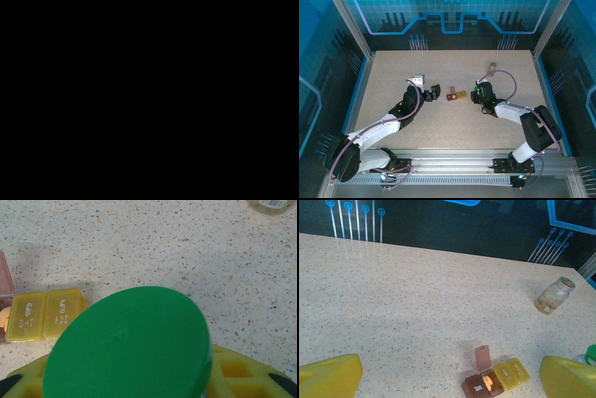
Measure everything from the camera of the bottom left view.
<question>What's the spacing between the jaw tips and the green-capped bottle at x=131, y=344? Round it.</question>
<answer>about 0.04 meters</answer>
